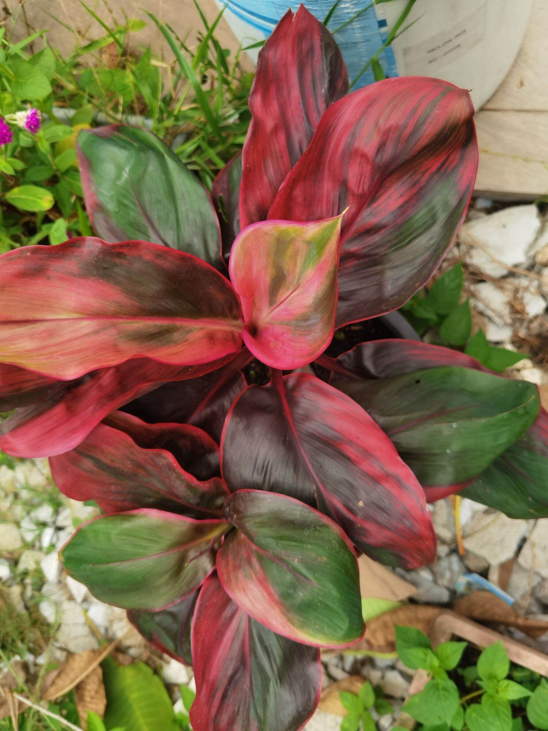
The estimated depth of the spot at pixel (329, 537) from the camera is 0.532 meters.
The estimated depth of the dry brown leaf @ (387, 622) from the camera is 0.807 meters.
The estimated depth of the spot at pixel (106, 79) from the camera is 0.736 meters.
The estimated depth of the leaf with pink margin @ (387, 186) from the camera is 0.545 meters.
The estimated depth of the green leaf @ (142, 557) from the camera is 0.566 meters.
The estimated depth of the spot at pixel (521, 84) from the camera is 0.818 meters.
